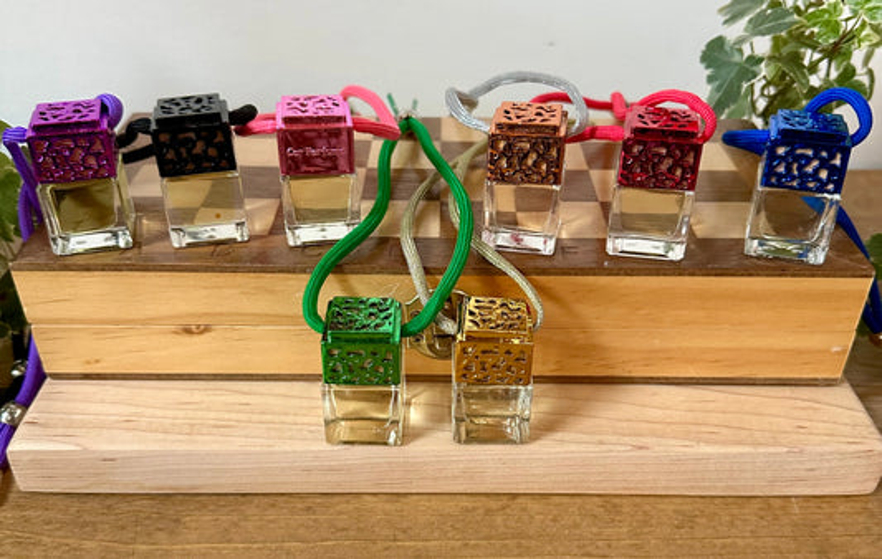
Q: Compute the depth of the car perfume diffuser at 376,321 in camera coordinates. Roughly is fine. Spell it out.
A: Forty-nine centimetres.
Q: How far back from the lens is the wooden box? Roughly is fine. Spell it out.
A: Fifty-three centimetres.
Q: What's the camera's distance to the blue hanging cord at 843,217? Roughly is fine. Spell it out.
A: Fifty-five centimetres.
Q: how far away is the green hanging cord at 378,219 from the camera in this shot
Roughly is fine. Spell it out.
A: Fifty-four centimetres.
